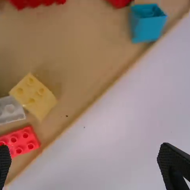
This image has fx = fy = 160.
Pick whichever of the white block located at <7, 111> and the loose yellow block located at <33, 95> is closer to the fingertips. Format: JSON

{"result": "loose yellow block"}

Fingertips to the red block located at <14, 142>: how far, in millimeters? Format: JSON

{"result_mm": 142}

